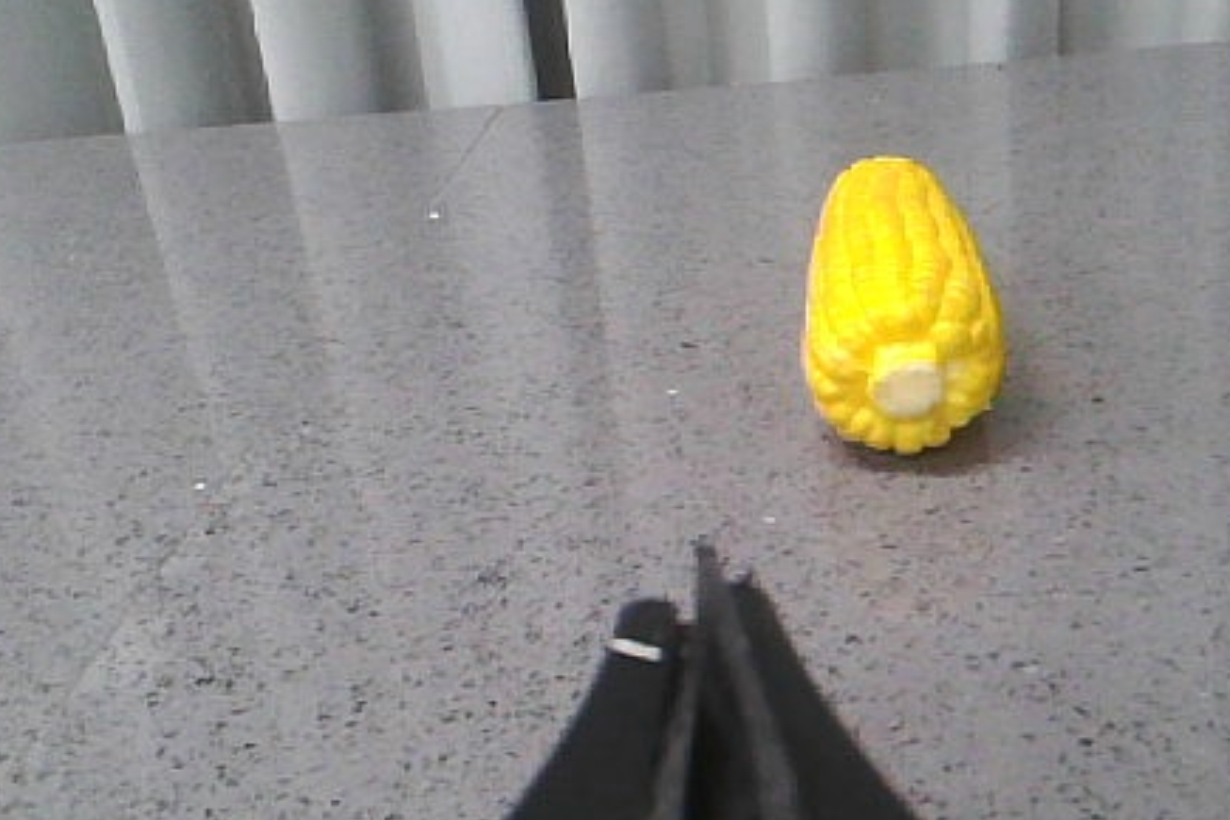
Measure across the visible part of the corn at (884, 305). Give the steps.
True span: about 4.9 cm
Edges: (807, 305), (999, 305)
Apparent span = 999 - 807 = 192 px
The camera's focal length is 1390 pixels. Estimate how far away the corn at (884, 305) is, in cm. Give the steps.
Distance from the camera = focal length * true span / apparent span = 1390 * 4.9 / 192 = 35.5 cm
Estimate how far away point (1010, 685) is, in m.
0.268
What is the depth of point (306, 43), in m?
0.791
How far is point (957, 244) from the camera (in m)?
0.370
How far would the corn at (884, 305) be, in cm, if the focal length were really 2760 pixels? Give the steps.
Distance from the camera = focal length * true span / apparent span = 2760 * 4.9 / 192 = 70.4 cm
